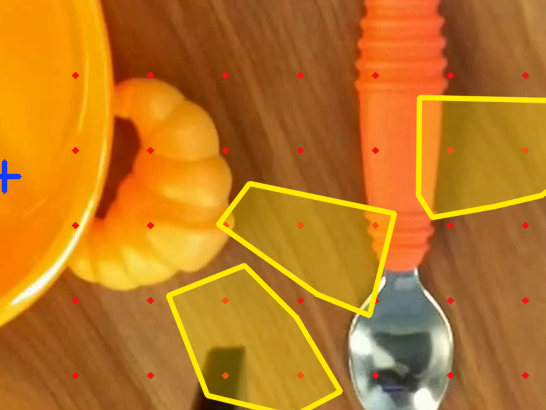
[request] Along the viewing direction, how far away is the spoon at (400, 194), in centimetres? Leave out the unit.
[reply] 22.6
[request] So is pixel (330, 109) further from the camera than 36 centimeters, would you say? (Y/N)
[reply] N.
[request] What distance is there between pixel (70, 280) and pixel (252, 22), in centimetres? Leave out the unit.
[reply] 10.4
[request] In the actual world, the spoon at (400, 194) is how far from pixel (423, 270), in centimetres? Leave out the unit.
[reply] 3.6
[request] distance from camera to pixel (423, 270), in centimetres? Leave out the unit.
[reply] 25.1
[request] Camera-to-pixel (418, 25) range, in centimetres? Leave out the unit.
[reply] 21.3
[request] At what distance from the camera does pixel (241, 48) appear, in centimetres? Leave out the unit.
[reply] 24.5
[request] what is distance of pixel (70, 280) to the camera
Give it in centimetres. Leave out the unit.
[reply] 27.7
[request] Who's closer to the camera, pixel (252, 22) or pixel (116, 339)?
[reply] pixel (252, 22)
